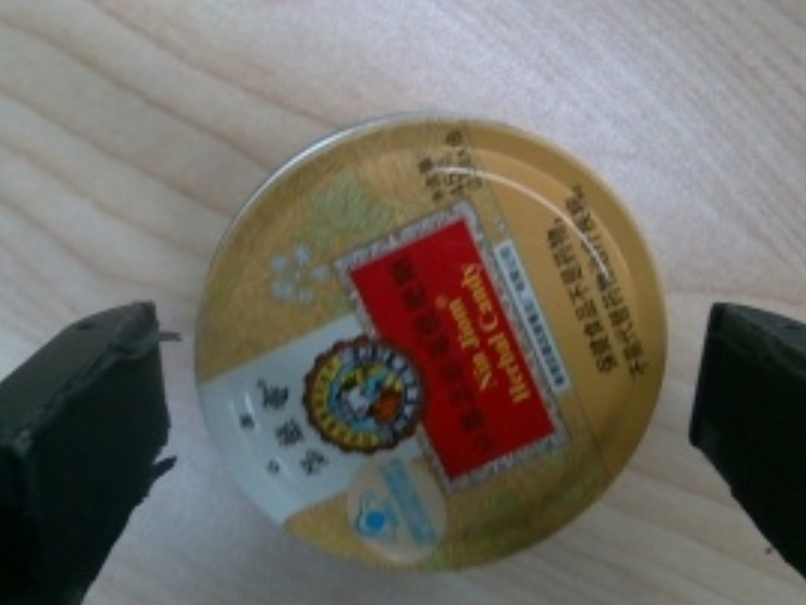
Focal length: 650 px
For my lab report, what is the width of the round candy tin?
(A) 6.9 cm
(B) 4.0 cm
A
